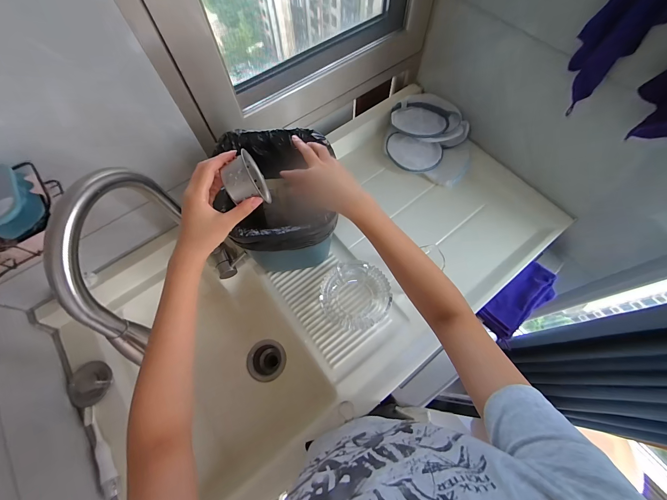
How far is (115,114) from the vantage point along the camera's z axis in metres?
0.486

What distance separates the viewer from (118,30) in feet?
1.424

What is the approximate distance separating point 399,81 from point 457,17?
0.692 feet

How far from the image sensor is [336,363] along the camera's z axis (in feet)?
1.990

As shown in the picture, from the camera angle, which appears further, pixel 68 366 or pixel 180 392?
pixel 68 366

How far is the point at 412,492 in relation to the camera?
262mm

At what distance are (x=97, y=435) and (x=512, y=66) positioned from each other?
116.9 cm

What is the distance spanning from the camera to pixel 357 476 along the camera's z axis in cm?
30.9

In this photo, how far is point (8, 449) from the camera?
42.2 cm

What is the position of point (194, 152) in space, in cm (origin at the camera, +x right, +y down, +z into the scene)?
(-30.0, -21.0, 60.9)

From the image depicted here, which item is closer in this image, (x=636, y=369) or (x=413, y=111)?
(x=636, y=369)

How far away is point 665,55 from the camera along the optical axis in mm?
436

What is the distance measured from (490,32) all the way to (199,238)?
2.596 feet

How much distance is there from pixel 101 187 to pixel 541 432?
0.535 meters

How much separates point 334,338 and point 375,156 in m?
0.530

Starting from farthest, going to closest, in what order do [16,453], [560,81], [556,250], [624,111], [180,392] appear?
1. [556,250]
2. [560,81]
3. [624,111]
4. [16,453]
5. [180,392]

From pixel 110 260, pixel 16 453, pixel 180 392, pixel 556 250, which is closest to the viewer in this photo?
pixel 180 392

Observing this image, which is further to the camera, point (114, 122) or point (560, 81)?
point (560, 81)

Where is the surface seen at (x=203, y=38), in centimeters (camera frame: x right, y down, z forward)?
(-20.8, -33.9, 45.3)

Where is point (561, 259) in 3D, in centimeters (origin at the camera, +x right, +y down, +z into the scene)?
(60.7, 2.7, 75.2)

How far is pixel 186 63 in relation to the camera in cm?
46.6

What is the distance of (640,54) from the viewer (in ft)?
1.510

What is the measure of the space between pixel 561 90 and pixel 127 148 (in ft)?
2.804
